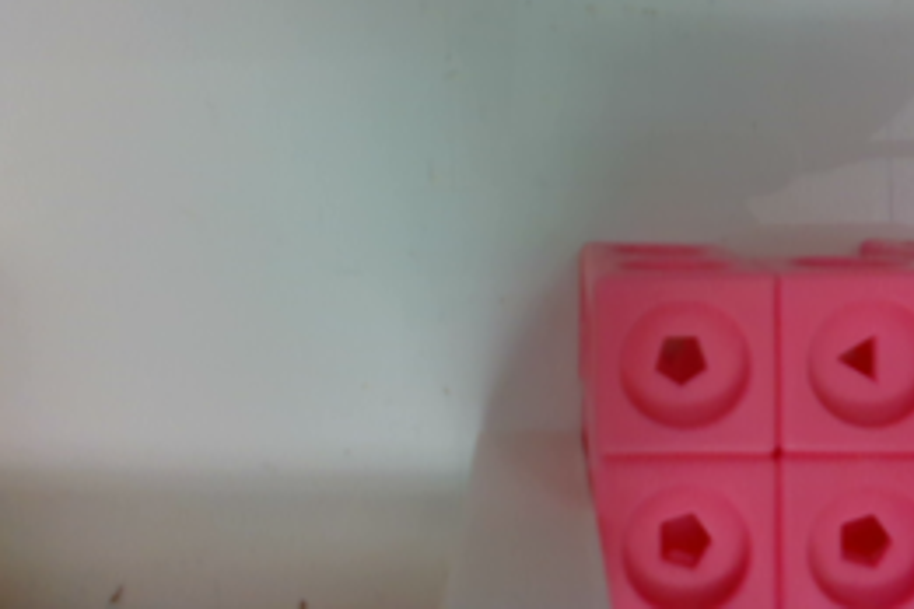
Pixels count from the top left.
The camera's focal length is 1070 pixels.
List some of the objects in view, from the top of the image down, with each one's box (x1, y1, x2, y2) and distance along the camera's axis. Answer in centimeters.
1. pink plastic cube: [585, 256, 777, 458]; 11.1 cm
2. pink plastic cube: [595, 458, 777, 609]; 11.2 cm

